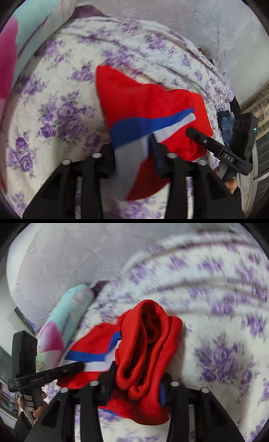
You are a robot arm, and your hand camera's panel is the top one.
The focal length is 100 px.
Q: Compute the depth of the pants at (x=151, y=104) in camera coordinates. Answer in inches.
A: 5.2 inches
Q: Distance of the point at (x=99, y=54) from the lens? Answer in inches.
A: 6.7 inches
Q: Depth check: which is nearer the camera, the point at (x=191, y=170) or the point at (x=159, y=46)?
A: the point at (x=191, y=170)
Q: Is the point at (x=140, y=30) in excess of 4 inches from the lens?
A: yes
Q: When you look at this photo, can you tell me which of the two, the point at (x=111, y=97) or the point at (x=207, y=75), is positioned farther away from the camera that took it?
A: the point at (x=207, y=75)
Q: Where along the depth axis is the point at (x=142, y=102), counting from the camera? Answer in inches.
A: 4.9 inches
Q: The pants at (x=151, y=104) and the point at (x=142, y=102): distance? Answer in inches.
A: 0.6 inches
